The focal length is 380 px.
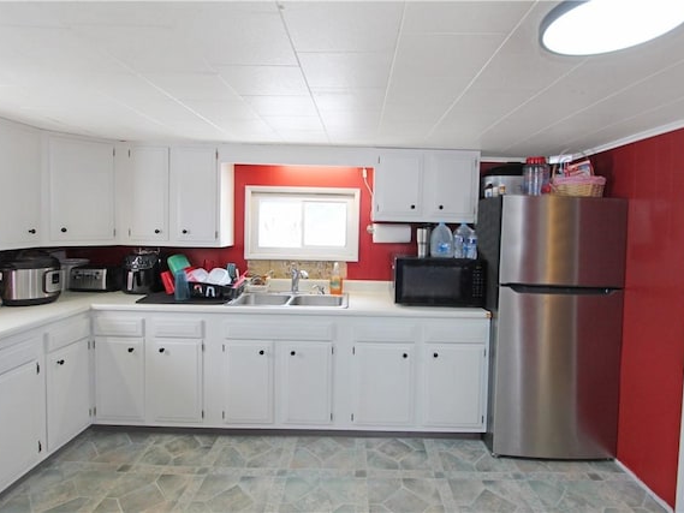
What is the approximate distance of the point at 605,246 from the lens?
7.43ft

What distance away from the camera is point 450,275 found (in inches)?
102

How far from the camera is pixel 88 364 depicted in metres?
2.54

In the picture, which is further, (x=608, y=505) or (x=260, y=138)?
(x=260, y=138)

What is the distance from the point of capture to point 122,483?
2.10 m

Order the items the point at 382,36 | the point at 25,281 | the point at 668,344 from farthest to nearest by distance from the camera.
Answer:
the point at 25,281, the point at 668,344, the point at 382,36

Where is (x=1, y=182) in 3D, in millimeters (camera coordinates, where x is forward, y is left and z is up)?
(2281, 2037, 447)

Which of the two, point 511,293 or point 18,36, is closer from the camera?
point 18,36

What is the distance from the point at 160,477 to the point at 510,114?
109 inches

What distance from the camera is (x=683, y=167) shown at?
6.29 ft

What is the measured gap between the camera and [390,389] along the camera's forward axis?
257cm

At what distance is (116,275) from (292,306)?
148cm

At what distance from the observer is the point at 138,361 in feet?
8.42

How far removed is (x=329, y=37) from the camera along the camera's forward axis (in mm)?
1224

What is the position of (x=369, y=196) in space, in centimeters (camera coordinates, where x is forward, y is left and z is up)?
(316, -23, 51)

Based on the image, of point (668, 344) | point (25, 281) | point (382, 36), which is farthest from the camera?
point (25, 281)

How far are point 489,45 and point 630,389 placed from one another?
220cm

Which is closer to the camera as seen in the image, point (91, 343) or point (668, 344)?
point (668, 344)

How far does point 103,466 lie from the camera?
2246mm

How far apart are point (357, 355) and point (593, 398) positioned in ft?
4.92

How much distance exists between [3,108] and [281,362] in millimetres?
2166

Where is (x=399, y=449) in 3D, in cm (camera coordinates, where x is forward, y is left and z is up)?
(247, -38, -127)

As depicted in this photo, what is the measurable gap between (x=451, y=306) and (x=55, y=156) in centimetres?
291
